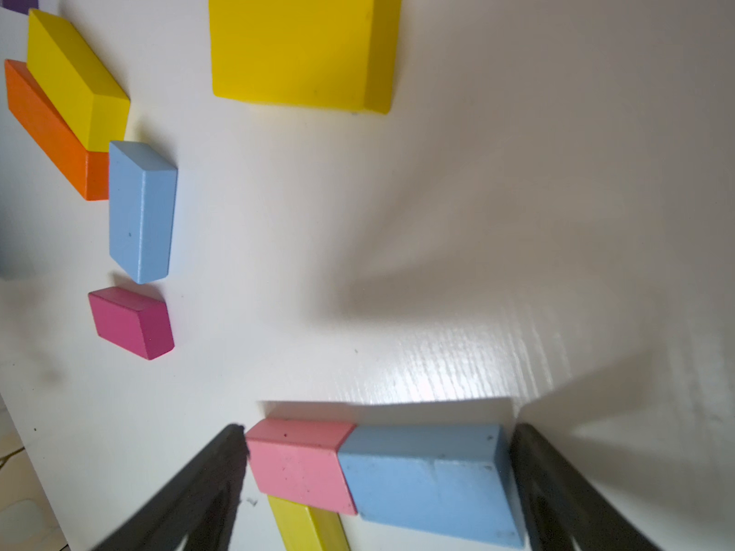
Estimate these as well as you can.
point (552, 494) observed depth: 0.074m
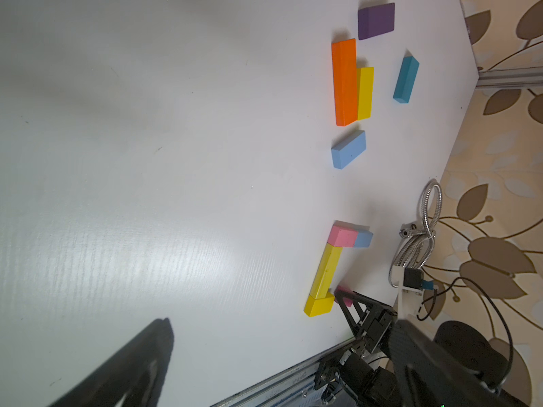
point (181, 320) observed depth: 0.245m
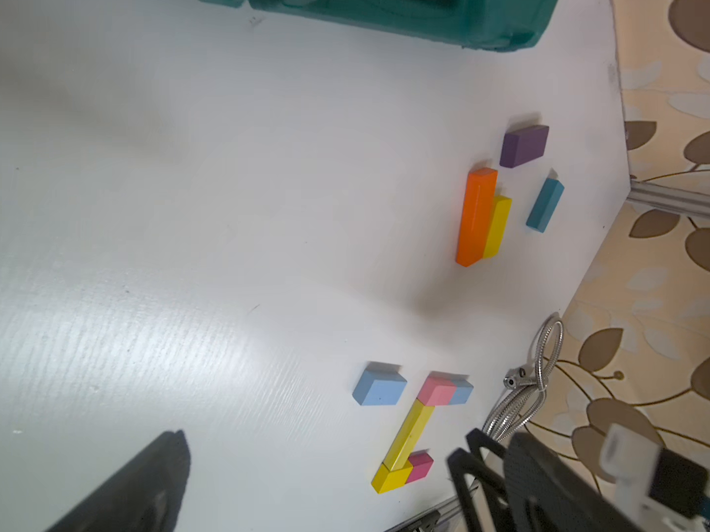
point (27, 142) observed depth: 0.120m
